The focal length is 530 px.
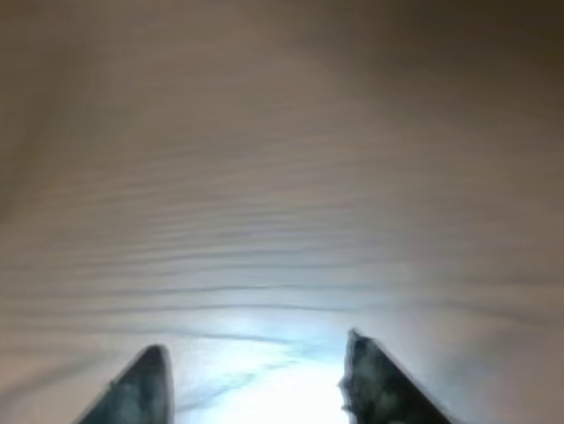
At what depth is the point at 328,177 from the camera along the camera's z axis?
227mm

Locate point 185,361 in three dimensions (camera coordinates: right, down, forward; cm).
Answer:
(-4.6, 7.1, 24.6)

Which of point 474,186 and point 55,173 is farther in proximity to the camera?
point 55,173

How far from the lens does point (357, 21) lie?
21.9 centimetres

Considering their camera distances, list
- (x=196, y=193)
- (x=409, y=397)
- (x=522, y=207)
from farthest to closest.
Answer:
1. (x=196, y=193)
2. (x=522, y=207)
3. (x=409, y=397)

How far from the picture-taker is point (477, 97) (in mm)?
214

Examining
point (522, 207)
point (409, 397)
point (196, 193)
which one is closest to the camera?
point (409, 397)

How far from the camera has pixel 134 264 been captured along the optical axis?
0.806 feet

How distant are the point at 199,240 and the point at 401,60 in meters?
0.116

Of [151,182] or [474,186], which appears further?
[151,182]

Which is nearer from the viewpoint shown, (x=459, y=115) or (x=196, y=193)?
(x=459, y=115)

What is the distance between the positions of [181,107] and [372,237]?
102 mm

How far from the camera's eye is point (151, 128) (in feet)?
0.780

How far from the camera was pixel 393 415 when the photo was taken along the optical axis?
72 millimetres

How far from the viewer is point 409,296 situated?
0.743 ft

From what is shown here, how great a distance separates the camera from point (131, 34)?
235mm

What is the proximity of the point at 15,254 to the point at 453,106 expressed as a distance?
21.7cm

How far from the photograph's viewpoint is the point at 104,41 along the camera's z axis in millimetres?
237

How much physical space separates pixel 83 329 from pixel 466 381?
0.178 m

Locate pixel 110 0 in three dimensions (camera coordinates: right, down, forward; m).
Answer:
(-0.079, -0.097, 0.235)

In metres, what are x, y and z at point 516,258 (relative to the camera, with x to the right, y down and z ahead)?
(0.094, 0.019, 0.218)

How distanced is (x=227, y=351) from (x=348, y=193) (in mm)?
92

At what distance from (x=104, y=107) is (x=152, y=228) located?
61 mm
